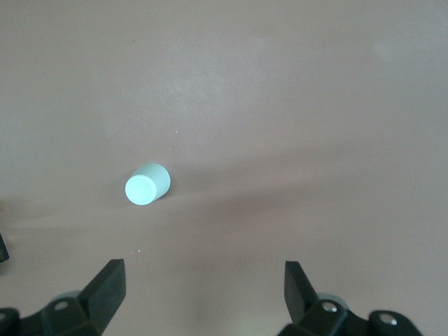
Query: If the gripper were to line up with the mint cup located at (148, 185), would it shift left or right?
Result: left
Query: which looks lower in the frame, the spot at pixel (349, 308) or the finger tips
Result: the spot at pixel (349, 308)
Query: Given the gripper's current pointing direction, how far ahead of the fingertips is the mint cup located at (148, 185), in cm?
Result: 31.6 centimeters
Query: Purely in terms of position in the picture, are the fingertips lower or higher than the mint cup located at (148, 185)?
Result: lower
